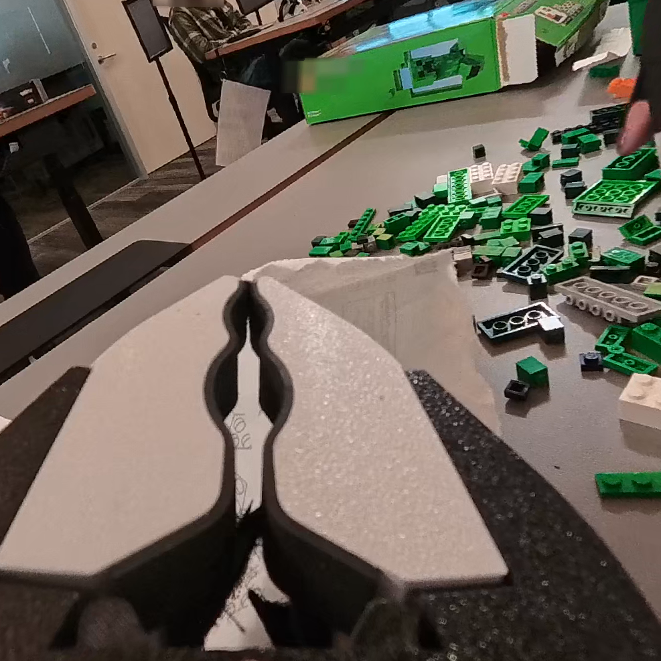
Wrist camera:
the point at (x=57, y=449) vs the point at (x=244, y=63), which is further away
Answer: The point at (x=244, y=63)
Estimate the camera's range to the point at (x=520, y=463). Use cm.
Answer: Roughly 8.4 centimetres
Depth reading at the point at (x=149, y=356)? Use cm.
Answer: Roughly 9.4 centimetres
Please compute the straight-line distance between the point at (x=28, y=274) and the point at (x=609, y=114). Use cm.
Answer: Roughly 189.4 centimetres
which one is more distant the point at (x=153, y=83) or the point at (x=609, y=114)
Answer: The point at (x=153, y=83)
Give me the depth of the point at (x=28, y=274). Use cm.
Answer: Roughly 180.9 centimetres
